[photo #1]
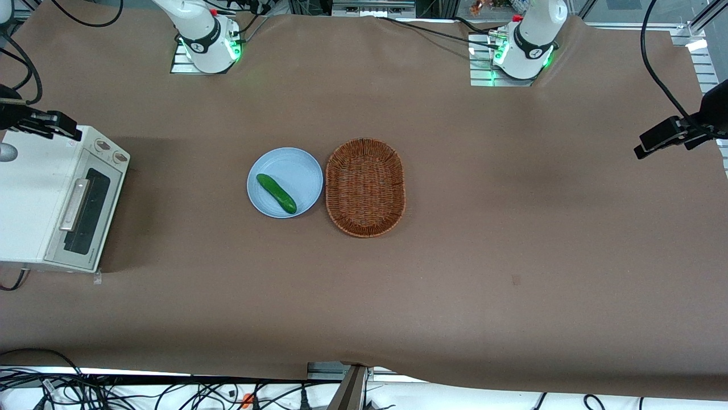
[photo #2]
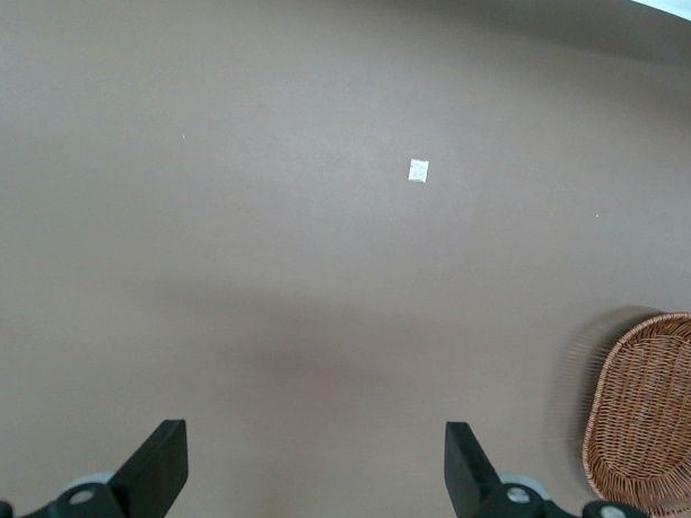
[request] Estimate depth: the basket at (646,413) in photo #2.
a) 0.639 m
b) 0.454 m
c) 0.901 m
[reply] a
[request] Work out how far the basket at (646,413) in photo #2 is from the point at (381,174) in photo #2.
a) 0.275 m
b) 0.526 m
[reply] b
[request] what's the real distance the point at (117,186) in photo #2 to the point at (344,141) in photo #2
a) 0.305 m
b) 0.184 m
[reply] a
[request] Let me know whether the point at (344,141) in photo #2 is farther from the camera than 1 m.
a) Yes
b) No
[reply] b
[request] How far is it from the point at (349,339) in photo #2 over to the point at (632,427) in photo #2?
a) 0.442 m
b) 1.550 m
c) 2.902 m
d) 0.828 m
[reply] a
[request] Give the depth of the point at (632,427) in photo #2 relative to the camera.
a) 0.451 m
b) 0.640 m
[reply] b
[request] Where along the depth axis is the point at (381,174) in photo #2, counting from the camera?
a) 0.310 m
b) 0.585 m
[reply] b
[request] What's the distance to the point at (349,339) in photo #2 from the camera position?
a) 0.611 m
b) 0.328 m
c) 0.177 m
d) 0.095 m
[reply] a
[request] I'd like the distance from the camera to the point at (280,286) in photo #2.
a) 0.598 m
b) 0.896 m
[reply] a
